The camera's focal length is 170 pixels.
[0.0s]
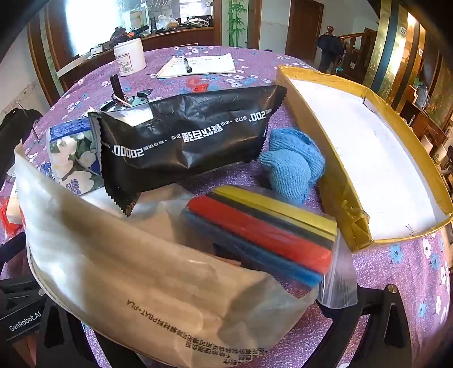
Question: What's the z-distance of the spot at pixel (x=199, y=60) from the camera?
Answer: Approximately 14.5 inches.

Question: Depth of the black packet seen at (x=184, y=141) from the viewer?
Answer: It's about 3.5 inches away.

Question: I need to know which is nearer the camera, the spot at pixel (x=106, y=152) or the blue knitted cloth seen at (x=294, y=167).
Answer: The spot at pixel (x=106, y=152) sits closer.

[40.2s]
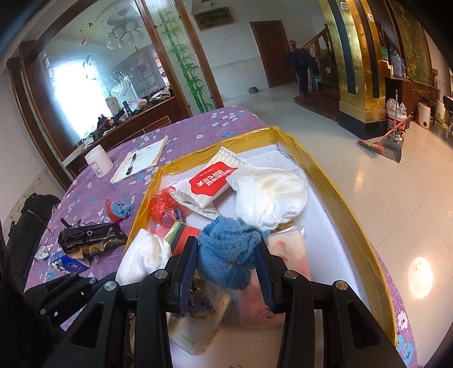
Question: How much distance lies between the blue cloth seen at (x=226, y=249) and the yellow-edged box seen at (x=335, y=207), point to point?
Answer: Roughly 4.4 inches.

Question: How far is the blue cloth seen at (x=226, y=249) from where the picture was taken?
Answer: Around 4.2 inches.

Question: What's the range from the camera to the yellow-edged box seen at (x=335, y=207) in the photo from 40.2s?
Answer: Its depth is about 5.5 inches.

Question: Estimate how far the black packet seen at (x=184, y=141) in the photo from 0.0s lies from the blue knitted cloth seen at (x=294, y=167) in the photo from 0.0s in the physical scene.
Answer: I'd say 2.7 inches.

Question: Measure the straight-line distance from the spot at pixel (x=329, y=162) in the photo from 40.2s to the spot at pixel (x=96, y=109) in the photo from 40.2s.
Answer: About 83.5 inches apart.

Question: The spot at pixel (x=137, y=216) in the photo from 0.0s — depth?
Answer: The depth is 4.0 inches.

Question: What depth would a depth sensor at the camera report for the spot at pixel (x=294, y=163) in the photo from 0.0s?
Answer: I'd say 4.0 inches.

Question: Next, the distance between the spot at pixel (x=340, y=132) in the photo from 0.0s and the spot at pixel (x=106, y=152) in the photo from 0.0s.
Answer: Best guess: 10.0 inches.

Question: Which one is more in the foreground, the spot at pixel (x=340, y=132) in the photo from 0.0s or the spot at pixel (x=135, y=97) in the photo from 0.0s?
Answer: The nearer one is the spot at pixel (x=135, y=97) in the photo from 0.0s.

